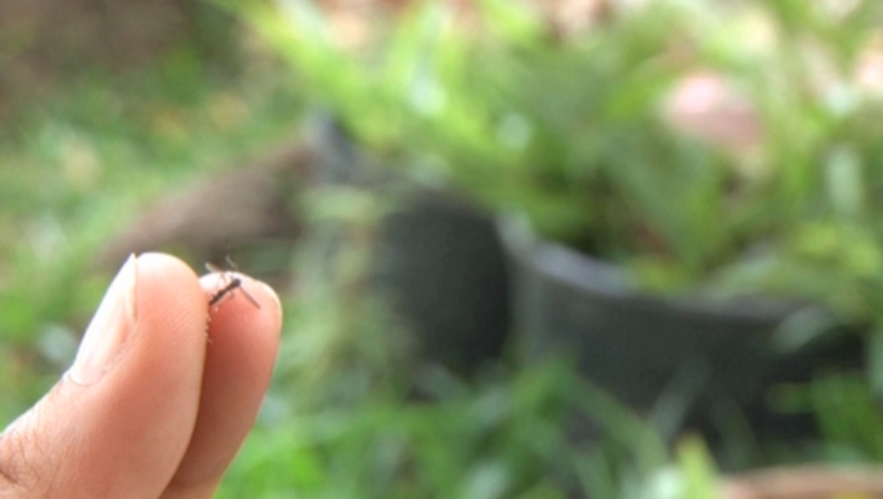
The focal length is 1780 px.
Question: How long is the dark plant container at (657, 338), as best you can tell? In meters, please.
Answer: Somewhere around 0.27 metres.

Question: Tell me the distance between the camera and the dark plant container at (657, 338). In meters, please.
Answer: Somewhere near 1.35 metres.

